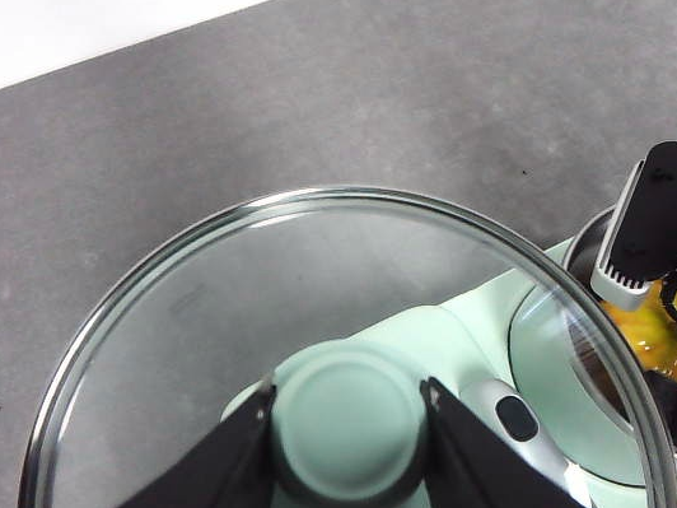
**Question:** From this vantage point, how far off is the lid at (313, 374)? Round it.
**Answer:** 4 inches

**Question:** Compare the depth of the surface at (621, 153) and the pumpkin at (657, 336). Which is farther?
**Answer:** the surface at (621, 153)

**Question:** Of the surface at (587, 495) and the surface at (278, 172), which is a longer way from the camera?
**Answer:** the surface at (278, 172)

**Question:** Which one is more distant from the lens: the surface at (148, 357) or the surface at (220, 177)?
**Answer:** the surface at (220, 177)

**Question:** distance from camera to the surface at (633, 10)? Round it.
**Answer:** 24 inches

